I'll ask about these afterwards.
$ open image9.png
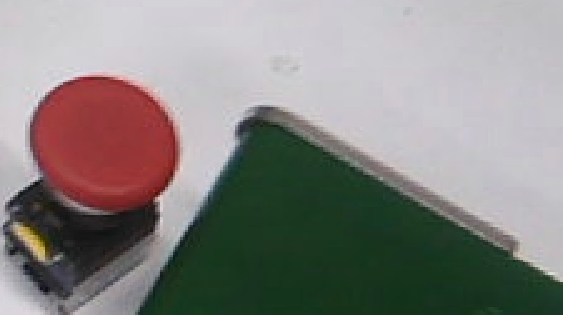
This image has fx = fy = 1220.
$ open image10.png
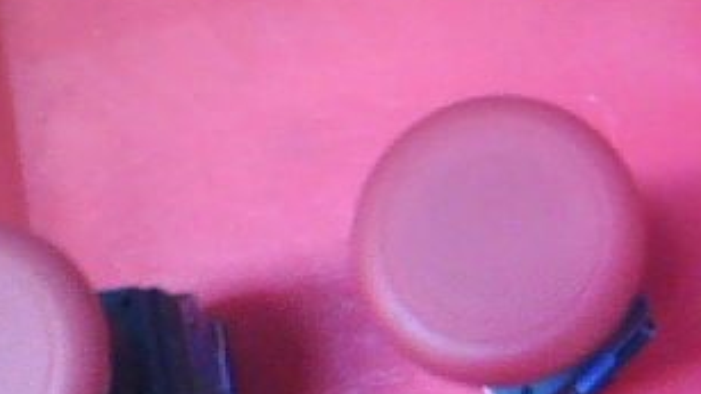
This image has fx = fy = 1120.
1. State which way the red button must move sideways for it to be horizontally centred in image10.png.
left
